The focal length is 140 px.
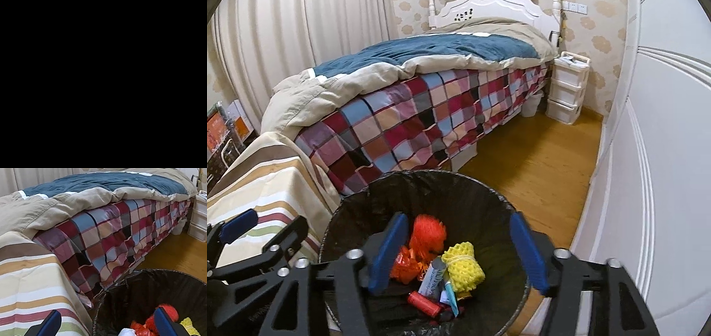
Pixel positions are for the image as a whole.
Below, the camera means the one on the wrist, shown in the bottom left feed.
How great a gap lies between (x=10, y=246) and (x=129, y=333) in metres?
0.292

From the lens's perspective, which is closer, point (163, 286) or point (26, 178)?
point (163, 286)

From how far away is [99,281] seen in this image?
559mm

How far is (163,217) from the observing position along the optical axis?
0.877m

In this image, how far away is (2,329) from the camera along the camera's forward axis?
0.125 meters

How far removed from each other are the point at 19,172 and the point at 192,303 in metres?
2.103

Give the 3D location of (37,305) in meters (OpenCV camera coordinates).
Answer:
(-0.085, 0.065, 0.156)

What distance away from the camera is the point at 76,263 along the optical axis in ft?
1.492

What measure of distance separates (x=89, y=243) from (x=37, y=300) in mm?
321

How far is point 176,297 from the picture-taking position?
28.3 cm

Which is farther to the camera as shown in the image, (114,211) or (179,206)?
(179,206)

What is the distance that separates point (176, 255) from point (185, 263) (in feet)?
0.405

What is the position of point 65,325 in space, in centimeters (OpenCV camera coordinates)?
(-4.2, 7.8, 13.4)

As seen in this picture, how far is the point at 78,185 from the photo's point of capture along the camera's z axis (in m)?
0.504

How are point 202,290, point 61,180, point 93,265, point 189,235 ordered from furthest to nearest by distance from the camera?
point 189,235, point 61,180, point 93,265, point 202,290

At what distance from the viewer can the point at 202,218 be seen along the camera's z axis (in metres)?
1.286

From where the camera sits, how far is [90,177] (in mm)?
1241

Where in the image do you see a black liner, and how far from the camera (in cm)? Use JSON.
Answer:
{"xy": [151, 280], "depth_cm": 29.2}
